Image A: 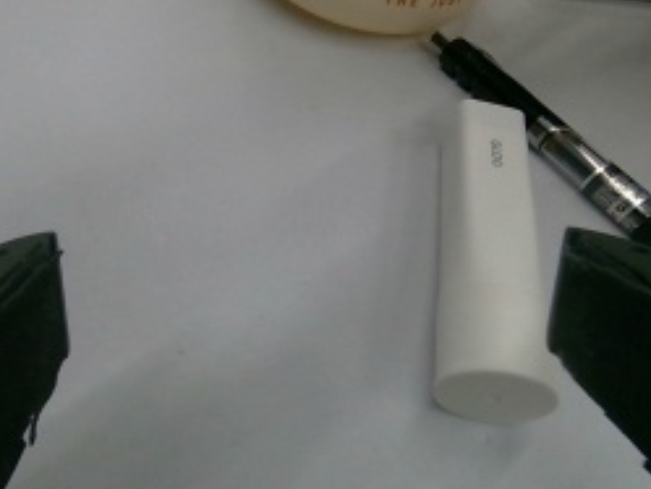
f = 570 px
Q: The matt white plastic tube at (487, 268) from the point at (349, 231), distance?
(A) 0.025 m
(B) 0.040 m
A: B
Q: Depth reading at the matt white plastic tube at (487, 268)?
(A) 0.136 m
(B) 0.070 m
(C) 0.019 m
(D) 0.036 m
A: A
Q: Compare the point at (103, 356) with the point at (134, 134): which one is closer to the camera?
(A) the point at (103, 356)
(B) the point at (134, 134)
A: A
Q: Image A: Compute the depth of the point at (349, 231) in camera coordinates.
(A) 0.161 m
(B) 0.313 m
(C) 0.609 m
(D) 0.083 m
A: A
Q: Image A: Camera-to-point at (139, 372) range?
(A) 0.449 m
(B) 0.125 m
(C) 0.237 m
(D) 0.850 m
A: B
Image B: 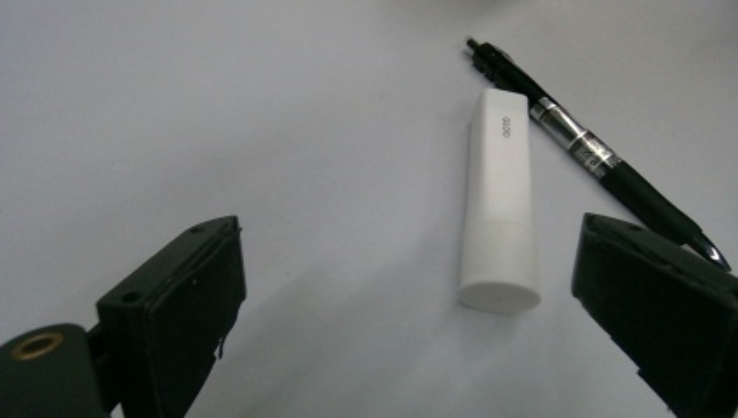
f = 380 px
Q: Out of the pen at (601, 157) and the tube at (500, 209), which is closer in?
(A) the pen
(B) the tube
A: B
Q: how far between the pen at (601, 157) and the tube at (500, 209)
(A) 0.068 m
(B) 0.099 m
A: A
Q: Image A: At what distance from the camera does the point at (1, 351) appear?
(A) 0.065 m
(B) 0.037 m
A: A
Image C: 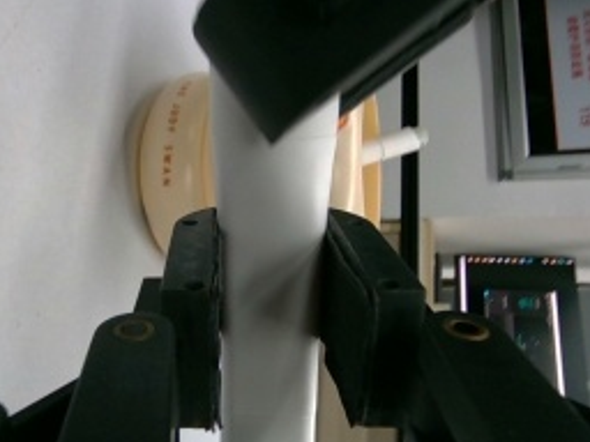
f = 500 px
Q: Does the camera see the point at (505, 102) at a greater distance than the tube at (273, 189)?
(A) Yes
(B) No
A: A
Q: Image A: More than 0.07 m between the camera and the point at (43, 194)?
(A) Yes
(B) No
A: A
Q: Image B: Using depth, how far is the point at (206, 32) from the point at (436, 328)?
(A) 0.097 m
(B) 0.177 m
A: B
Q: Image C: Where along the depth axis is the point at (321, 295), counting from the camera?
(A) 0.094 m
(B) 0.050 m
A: A
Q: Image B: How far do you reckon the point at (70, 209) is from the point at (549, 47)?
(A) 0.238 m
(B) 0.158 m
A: A
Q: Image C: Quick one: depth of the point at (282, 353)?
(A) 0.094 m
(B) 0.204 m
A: A
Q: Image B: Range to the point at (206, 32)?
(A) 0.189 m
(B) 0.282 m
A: A
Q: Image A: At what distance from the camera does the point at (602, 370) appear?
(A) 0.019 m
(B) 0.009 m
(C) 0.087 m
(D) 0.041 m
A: C
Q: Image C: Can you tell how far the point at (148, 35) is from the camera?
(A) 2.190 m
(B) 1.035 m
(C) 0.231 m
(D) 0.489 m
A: C
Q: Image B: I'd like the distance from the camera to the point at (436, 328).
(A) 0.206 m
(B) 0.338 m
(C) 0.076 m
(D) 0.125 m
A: D
